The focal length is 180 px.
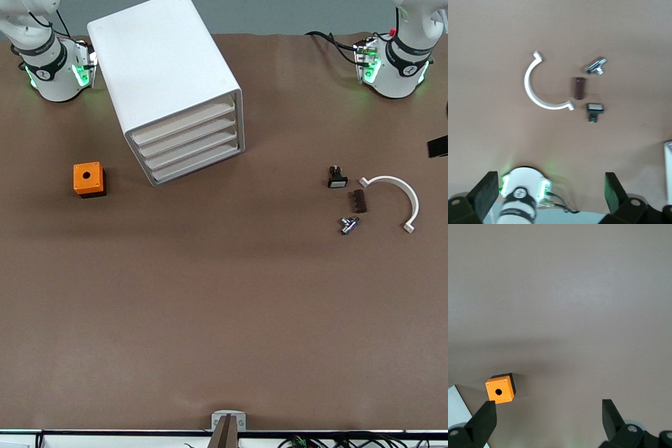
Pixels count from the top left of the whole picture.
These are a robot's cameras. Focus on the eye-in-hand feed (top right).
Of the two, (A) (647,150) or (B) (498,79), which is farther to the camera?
(A) (647,150)

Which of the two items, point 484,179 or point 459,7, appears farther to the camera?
point 459,7

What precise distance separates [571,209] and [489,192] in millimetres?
798

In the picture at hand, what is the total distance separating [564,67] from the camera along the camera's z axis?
51.6cm

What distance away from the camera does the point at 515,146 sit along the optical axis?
2.175ft

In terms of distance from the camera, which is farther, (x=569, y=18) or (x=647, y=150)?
(x=647, y=150)

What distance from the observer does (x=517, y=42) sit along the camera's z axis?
19.27 inches

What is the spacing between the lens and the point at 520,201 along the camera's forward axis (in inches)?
23.77

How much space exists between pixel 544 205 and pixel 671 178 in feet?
1.683

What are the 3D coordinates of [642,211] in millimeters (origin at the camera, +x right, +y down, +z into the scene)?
(44, 54, 95)

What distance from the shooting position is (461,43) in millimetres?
498

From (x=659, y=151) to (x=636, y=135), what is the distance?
12.1 centimetres

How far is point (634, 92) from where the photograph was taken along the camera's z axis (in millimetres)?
542

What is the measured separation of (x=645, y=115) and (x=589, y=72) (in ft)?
0.776

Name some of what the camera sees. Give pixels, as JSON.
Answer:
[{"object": "white half ring", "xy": [529, 90]}]

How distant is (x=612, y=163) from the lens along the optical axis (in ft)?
2.228

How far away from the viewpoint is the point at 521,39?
0.486 metres

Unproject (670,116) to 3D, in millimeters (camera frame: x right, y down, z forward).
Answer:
(358, 13, 574)
